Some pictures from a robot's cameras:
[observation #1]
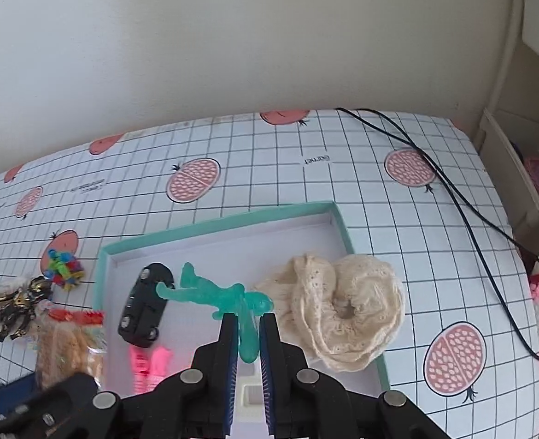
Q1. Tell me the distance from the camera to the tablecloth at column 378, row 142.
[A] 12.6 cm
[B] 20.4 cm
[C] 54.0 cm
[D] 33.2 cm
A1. D

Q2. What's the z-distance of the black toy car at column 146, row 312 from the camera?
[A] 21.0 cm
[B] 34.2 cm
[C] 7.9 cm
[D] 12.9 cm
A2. A

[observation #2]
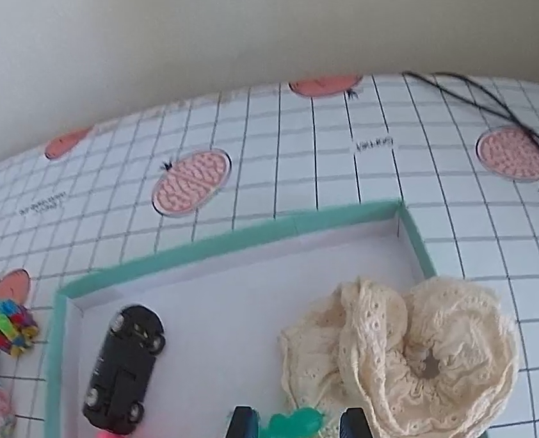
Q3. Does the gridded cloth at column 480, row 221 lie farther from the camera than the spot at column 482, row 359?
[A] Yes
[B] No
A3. A

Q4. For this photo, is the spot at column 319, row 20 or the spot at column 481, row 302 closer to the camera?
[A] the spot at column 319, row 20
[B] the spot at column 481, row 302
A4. B

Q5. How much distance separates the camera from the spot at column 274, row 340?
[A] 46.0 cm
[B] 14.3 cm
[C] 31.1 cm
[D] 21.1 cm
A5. D

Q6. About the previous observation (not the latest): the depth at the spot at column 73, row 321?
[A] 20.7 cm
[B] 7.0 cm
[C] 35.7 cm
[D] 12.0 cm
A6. D

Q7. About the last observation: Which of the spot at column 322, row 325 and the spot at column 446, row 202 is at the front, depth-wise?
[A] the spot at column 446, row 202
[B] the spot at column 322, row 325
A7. B

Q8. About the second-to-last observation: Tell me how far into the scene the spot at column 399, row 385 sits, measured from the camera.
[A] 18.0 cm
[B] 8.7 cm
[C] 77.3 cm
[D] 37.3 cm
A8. A

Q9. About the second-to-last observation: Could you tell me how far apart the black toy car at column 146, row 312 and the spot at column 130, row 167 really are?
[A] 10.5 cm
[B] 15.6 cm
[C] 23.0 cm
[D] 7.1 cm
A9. C

